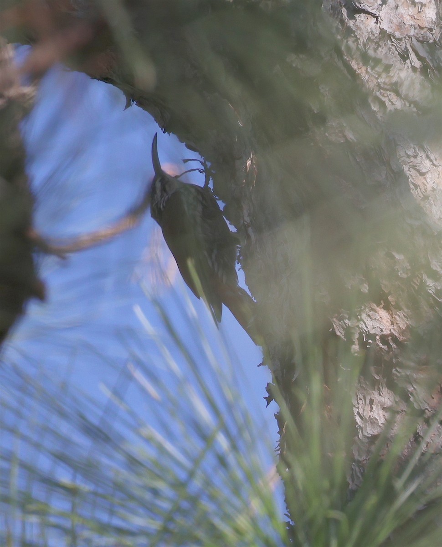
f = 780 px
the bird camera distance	64.8 cm
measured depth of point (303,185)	42.8 cm
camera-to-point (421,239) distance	40.5 cm
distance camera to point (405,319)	40.6 cm
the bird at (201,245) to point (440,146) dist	27.5 cm
